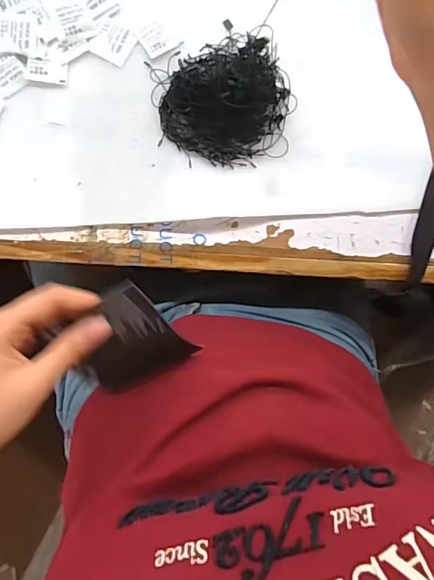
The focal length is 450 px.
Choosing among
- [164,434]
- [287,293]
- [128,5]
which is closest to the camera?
[164,434]

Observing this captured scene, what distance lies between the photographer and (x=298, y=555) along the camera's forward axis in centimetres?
24.1

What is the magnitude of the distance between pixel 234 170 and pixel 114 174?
119mm

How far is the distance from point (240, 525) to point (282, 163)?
311 millimetres

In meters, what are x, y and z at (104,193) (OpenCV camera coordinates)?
(-0.110, -0.096, 0.434)

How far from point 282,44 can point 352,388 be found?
31.7 cm

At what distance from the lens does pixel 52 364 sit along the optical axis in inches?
12.36

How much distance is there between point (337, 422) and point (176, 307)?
0.216 m

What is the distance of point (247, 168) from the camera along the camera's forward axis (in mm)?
433

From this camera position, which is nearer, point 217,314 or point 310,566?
point 310,566

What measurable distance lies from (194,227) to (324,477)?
0.252 metres

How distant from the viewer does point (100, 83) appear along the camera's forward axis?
42.4 centimetres

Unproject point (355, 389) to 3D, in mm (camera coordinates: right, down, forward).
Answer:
(108, 73, 371)

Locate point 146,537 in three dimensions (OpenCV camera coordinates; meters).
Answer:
(-0.036, 0.122, 0.255)

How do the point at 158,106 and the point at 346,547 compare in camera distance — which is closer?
the point at 346,547

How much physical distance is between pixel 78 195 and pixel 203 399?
22.6 cm

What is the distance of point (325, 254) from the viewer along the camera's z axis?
45.2 centimetres

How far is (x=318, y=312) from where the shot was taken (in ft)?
1.650

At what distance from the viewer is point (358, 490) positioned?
263mm

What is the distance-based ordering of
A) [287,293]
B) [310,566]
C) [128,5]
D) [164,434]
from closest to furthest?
[310,566]
[164,434]
[128,5]
[287,293]

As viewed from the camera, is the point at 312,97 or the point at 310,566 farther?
the point at 312,97

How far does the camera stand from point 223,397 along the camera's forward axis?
1.169 feet

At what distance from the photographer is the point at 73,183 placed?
430 mm
